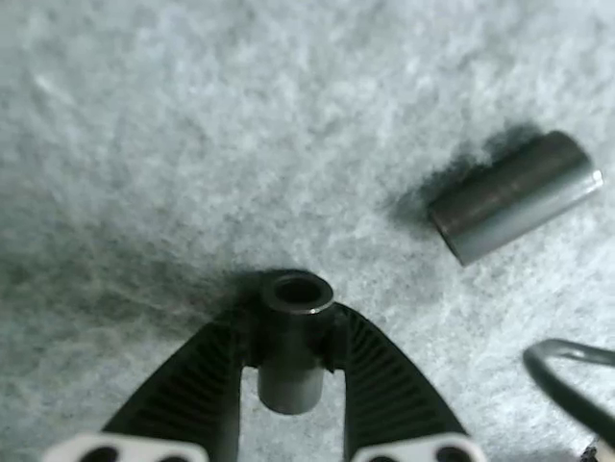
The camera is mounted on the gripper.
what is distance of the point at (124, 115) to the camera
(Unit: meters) 0.078 meters
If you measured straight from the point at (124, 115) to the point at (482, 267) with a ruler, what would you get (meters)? 0.099 meters
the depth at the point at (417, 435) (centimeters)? 7.8 centimeters
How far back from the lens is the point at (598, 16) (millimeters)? 87 millimeters
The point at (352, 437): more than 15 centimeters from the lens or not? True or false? false
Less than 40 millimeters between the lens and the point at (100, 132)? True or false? false
